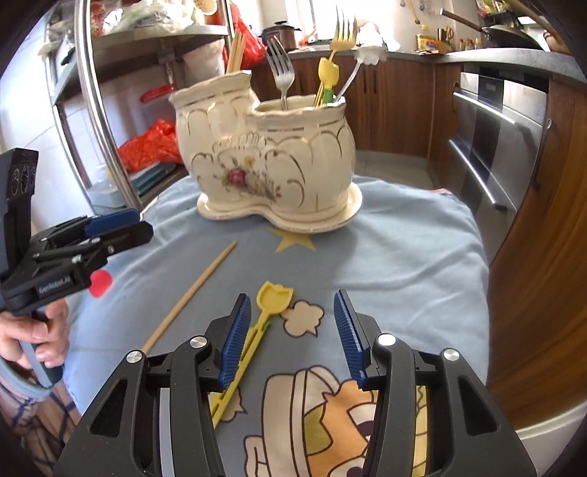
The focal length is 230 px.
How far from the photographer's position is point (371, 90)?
1.078m

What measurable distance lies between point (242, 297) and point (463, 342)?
15.0 cm

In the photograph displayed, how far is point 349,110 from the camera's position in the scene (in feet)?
3.998

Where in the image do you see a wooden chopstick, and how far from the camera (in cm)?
(191, 294), 17.4 cm

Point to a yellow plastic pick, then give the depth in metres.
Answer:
(257, 330), 0.143 metres

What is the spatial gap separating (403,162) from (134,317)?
5.186 feet

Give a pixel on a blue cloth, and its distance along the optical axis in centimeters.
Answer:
(404, 250), 18.3 centimeters

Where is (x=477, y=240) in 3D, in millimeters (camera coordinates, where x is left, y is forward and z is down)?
(-187, 175, -3)

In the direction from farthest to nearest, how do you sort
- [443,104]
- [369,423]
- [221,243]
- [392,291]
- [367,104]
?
1. [367,104]
2. [443,104]
3. [221,243]
4. [392,291]
5. [369,423]

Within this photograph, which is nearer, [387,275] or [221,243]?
[387,275]

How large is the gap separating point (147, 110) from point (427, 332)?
968 mm

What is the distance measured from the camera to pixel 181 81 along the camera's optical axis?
751 mm

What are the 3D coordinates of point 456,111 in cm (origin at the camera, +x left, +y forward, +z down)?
(-68.7, 64.6, -55.6)

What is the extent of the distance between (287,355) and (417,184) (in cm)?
134.6

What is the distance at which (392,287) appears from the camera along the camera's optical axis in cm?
15.9

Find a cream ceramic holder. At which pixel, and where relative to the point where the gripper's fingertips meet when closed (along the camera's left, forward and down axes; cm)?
(272, 161), offset (1.7, 2.6, -9.5)

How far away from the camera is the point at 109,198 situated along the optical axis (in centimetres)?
41.6

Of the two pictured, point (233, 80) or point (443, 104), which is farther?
point (443, 104)

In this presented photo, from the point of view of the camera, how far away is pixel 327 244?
0.666 feet

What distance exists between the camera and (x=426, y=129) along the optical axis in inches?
43.61

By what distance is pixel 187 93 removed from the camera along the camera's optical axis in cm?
14.0
